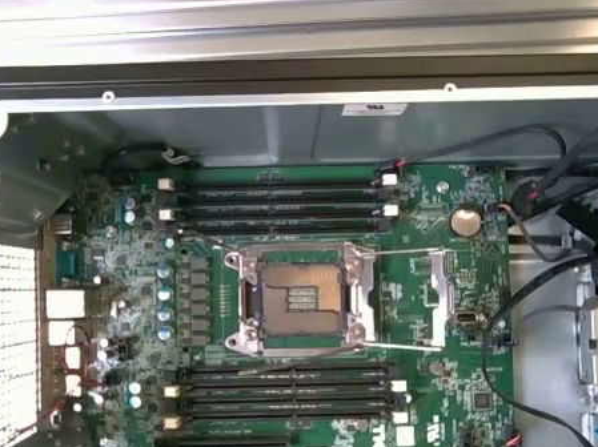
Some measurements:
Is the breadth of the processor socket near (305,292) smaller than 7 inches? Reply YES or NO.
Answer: YES
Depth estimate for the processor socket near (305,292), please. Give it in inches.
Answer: 14.1 inches
